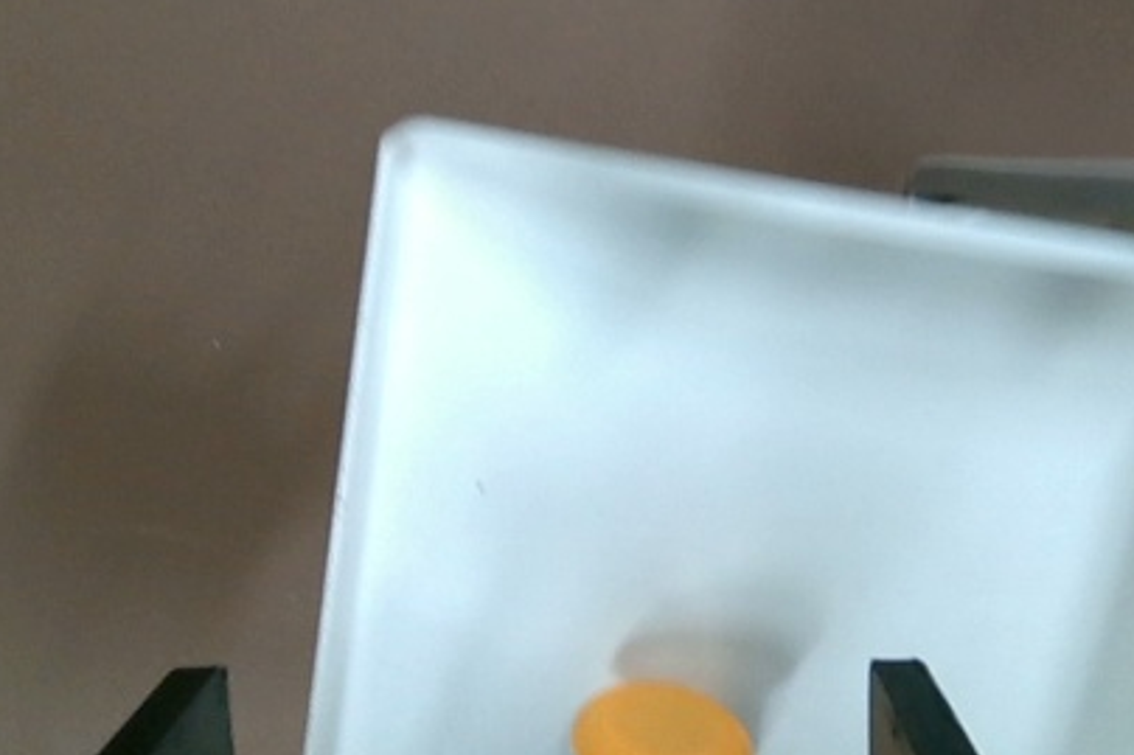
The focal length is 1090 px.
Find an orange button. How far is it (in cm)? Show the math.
Location: (661, 747)
Opposite edges: (576, 750), (753, 750)
Size in pixels = 753 - 576 = 177 px
Actual size: about 3.7 cm
Distance = focal length * actual size / size in pixels = 1090 * 3.7 / 177 = 22.8 cm
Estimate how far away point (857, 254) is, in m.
0.226
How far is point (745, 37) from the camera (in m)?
0.434
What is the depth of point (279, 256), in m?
0.450
